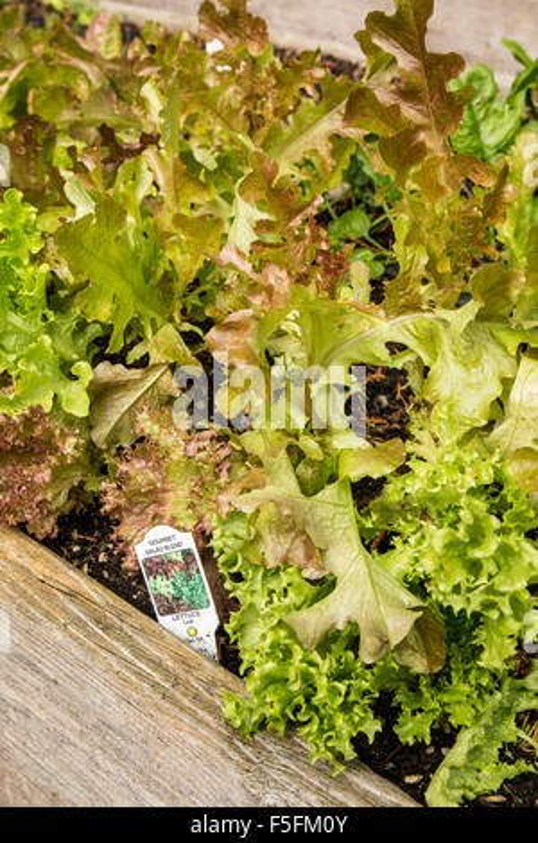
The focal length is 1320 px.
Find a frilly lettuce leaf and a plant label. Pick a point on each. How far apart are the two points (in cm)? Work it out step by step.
Frilly lettuce leaf: pixel (352, 576), depth ~ 64.5 cm
Plant label: pixel (180, 587), depth ~ 71.2 cm
Difference in the image plane ~ 9.0 cm
Depth difference = 71.2 - 64.5 = 6.7 cm
Straight-line distance = sqrt(difference in the image plane**2 + depth difference**2) = sqrt(9.0**2 + 6.7**2) = 11.2 cm
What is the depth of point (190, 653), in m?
0.701
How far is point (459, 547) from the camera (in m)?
0.621
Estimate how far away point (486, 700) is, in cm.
65.4
